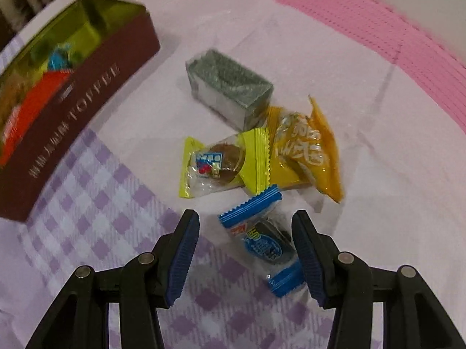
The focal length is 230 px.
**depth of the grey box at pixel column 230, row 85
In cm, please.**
About 13.8 centimetres

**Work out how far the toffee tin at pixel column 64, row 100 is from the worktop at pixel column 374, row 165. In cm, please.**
About 25.1 centimetres

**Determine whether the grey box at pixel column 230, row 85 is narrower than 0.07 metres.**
Yes

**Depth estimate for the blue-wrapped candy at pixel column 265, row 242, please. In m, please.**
About 0.121 metres

